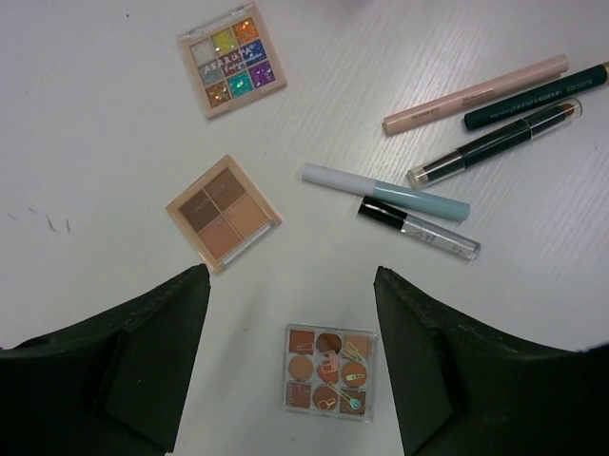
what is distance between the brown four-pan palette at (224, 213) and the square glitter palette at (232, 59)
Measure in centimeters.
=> 12 centimeters
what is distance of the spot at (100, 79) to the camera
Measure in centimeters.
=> 32 centimeters
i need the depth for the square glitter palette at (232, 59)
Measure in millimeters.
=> 295 millimeters
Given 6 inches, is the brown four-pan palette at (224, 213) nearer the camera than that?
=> no
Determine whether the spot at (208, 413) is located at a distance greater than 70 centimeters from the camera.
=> no
